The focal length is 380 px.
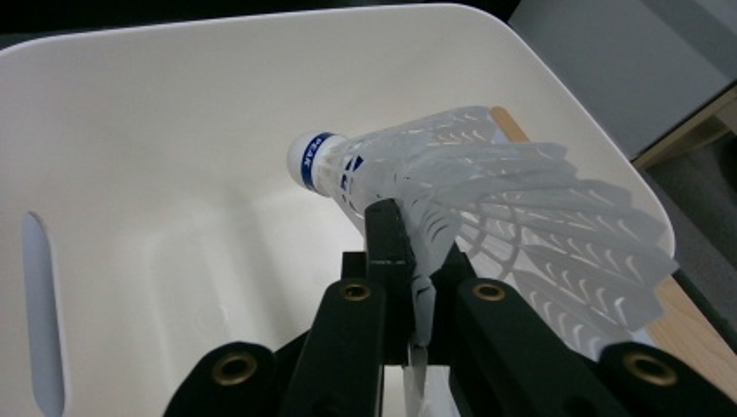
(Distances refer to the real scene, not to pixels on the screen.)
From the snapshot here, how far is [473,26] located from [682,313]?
336 mm

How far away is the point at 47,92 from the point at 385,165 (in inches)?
5.95

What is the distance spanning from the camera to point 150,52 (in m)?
0.168

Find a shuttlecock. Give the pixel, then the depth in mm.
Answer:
(451,200), 100 mm

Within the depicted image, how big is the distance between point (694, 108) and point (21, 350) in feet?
4.797

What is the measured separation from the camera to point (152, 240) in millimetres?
252

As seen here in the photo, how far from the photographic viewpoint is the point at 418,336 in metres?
0.078

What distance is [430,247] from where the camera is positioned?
87 mm

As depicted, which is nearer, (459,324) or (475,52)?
(459,324)

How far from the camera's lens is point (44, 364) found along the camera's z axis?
140mm

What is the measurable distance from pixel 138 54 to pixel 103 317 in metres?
0.131

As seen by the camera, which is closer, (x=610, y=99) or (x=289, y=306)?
(x=289, y=306)

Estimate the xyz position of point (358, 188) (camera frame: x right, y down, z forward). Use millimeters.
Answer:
(-3, -6, 113)

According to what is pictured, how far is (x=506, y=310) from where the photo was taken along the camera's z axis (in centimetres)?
6.6

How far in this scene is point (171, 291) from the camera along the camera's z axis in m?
0.242

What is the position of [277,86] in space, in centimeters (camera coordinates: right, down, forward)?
(-5.2, -7.0, 21.7)

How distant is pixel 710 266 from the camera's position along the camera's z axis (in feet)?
3.980

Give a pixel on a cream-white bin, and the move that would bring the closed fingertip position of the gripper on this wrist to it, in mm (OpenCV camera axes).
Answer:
(172, 131), offset (-117, -49, 97)

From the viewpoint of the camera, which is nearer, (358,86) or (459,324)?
(459,324)
